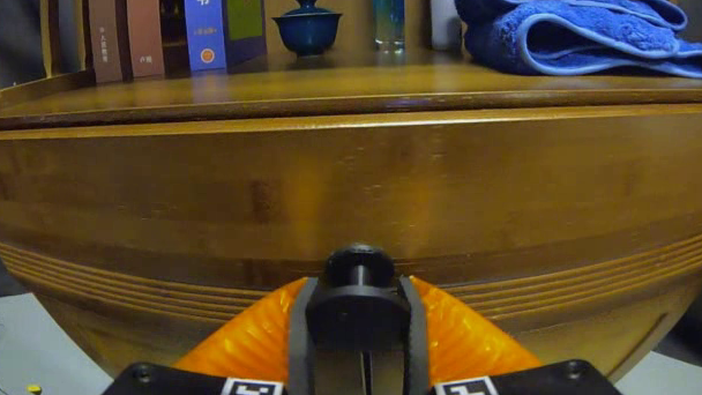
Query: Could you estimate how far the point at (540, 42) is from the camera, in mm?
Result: 175 mm
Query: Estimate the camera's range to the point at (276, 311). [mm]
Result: 124 mm
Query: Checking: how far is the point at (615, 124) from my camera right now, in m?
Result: 0.130 m
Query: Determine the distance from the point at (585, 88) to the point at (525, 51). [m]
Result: 0.044 m
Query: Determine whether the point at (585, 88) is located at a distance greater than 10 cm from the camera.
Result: yes
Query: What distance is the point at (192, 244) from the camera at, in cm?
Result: 15.8 cm
